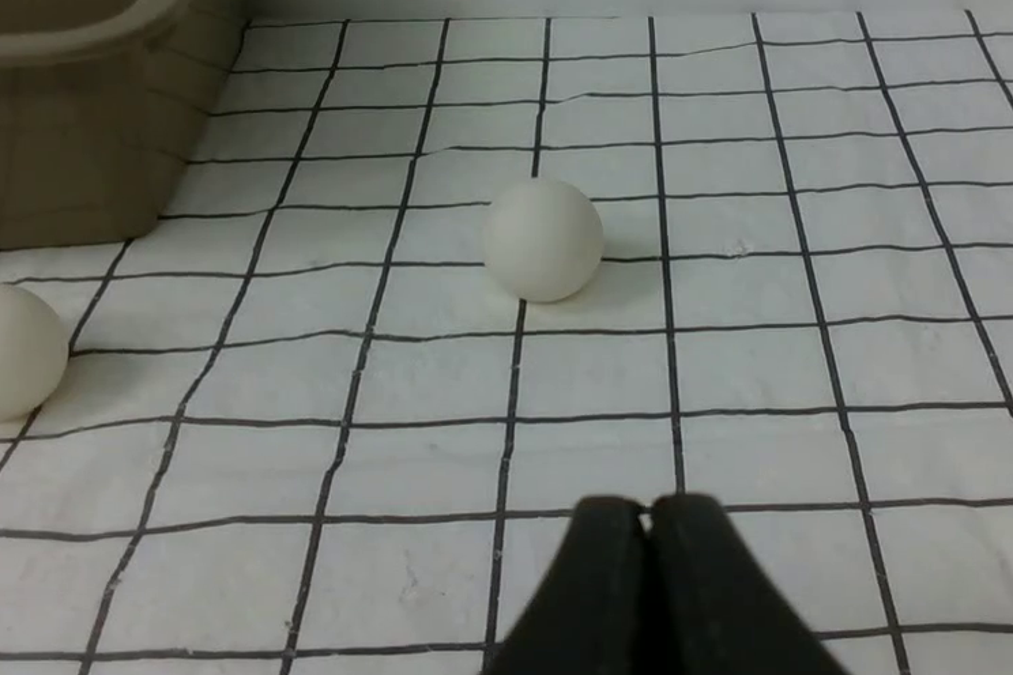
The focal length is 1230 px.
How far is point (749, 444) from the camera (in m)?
0.343
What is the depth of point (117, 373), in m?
0.385
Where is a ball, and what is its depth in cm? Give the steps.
Pixel: (541, 223)
Endpoints: (542, 178), (542, 301)
Apparent size = 301 - 178 = 123 px
Physical size ≈ 3.9 cm
Depth = focal length × physical size / apparent size = 1230 × 3.9 / 123 = 39.0 cm
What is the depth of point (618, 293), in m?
0.406
